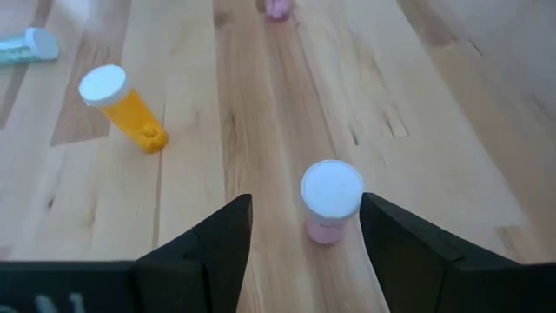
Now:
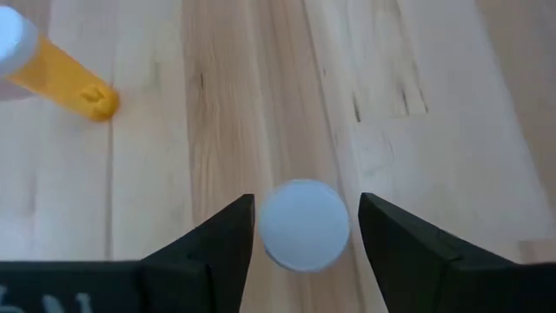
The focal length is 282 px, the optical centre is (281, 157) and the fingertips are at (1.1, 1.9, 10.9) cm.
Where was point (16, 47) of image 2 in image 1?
[119, 88]
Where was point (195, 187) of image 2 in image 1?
[229, 199]
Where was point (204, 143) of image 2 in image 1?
[236, 166]
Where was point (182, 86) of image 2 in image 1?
[217, 125]
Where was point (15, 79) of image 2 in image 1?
[108, 114]
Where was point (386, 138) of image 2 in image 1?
[379, 155]
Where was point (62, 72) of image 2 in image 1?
[135, 112]
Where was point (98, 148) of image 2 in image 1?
[150, 173]
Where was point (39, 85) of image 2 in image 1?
[119, 121]
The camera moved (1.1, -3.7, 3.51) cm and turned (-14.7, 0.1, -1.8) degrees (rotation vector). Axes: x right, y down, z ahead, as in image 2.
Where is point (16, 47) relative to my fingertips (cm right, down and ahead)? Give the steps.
Same point in image 1: (119, 88)
Lens distortion: small
Without the rotation = (119, 88) rotated by (14.7, -0.1, 1.8) degrees = (105, -2)
Disparity in x = 105 - 16 = 89 px
Pixels from centre = 105 - 281 = -176 px
Depth = (focal length · move right - pixels from centre · move ahead) / disparity = (282 · 1.1 - (-176) · 3.51) / 89 = (310.2 - (-617.76)) / 89 = 927.96 / 89 = 10.4 cm
Right of the camera = (x - centre x) · depth / focal length = (16 - 281) · 10.4 / 282 = -9.8 cm
Down from the camera = (y - centre y) · depth / focal length = (47 - 157) · 10.4 / 282 = -4.1 cm
Offset = (right, down, depth) - fingertips = (-9.8, -4.1, 10.4) - (1.1, 1.9, 10.9) = (-10.9, -6.0, -0.5) cm
Between the fingers? no
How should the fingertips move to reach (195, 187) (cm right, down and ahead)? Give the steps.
Same point in image 1: (229, 199)
Lens distortion: small
Without the rotation = (229, 199) rotated by (14.7, -0.1, 1.8) degrees = (229, 125)
Disparity in y = 125 - 187 = -62 px
Pixels from centre = 125 - 157 = -32 px
Depth = (focal length · move down - pixels from centre · move ahead) / disparity = (282 · (-3.7) - (-32) · 3.51) / (-62) = (-1043.4 - (-112.32)) / (-62) = -931.08 / (-62) = 15.0 cm
Right of the camera = (x - centre x) · depth / focal length = (195 - 281) · 15.0 / 282 = -4.6 cm
Down from the camera = (y - centre y) · depth / focal length = (187 - 157) · 15.0 / 282 = 1.6 cm
Offset = (right, down, depth) - fingertips = (-4.6, 1.6, 15.0) - (1.1, 1.9, 10.9) = (-5.7, -0.3, 4.1) cm
Between the fingers? no
